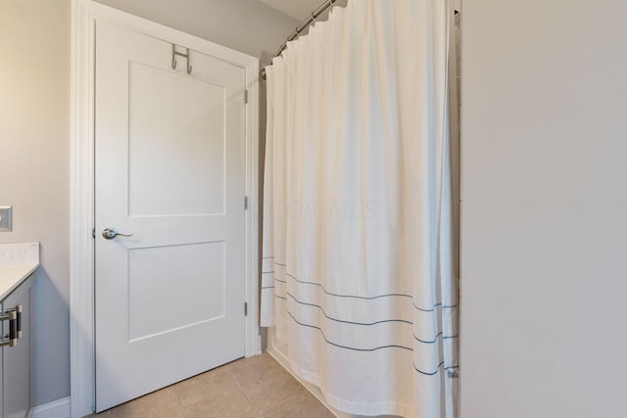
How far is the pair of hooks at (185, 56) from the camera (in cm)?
157.8
